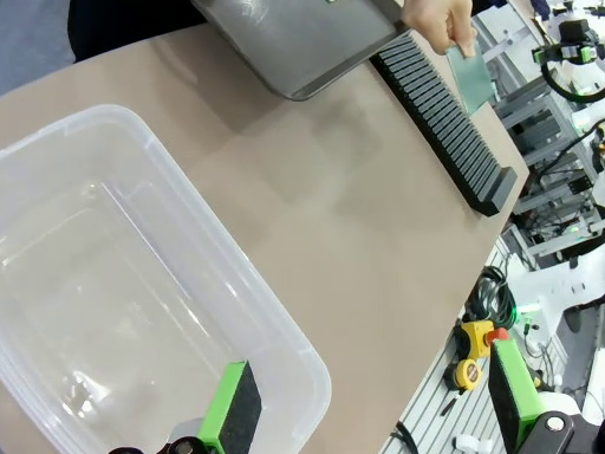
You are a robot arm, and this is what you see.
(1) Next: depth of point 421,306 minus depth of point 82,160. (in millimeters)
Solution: 252
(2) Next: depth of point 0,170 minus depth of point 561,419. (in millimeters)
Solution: 187
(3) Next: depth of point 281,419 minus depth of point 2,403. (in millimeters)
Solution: 96
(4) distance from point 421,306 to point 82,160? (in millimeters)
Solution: 498
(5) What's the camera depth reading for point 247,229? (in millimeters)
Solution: 495
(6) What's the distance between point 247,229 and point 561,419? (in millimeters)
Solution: 431
